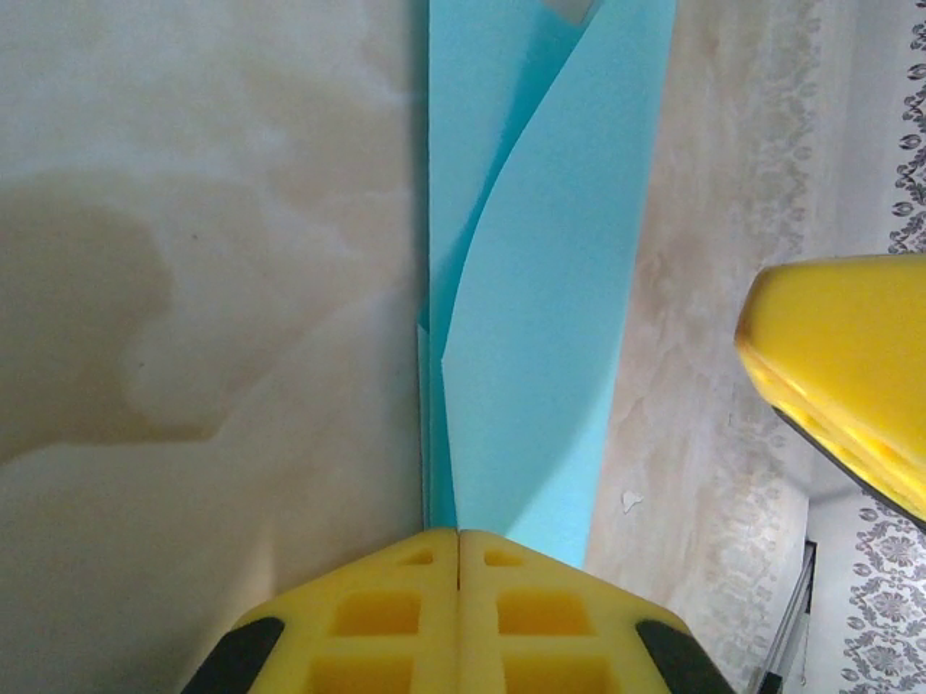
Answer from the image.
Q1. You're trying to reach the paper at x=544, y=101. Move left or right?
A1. right

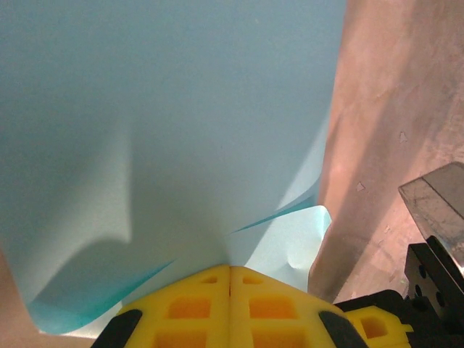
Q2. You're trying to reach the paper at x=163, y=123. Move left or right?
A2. left

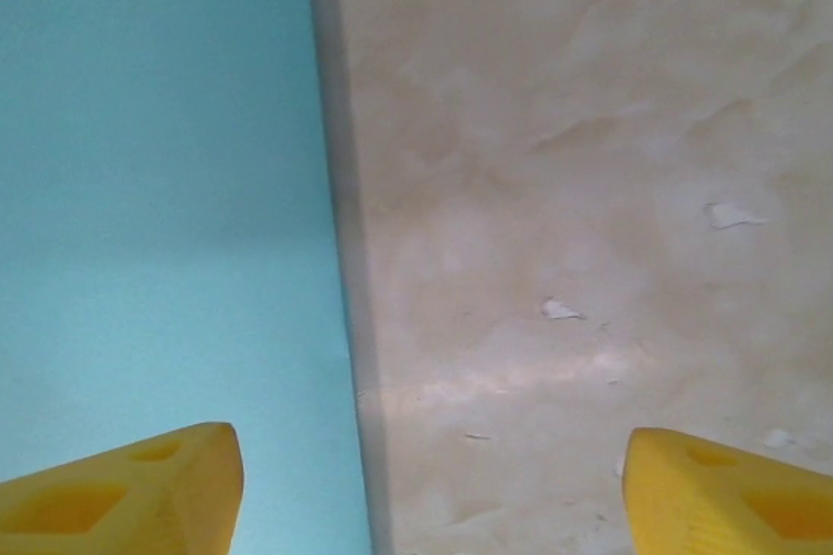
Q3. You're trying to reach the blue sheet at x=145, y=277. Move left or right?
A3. left

